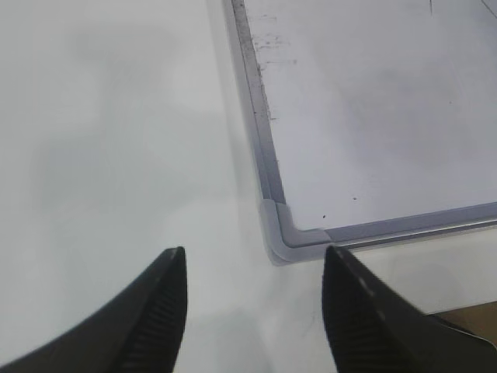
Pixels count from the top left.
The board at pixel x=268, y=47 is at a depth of 325 mm.
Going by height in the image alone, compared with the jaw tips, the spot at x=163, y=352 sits lower.
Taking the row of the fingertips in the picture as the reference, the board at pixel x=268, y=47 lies above it.
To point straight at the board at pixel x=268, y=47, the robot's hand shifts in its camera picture up.
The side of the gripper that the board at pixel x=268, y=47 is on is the right.
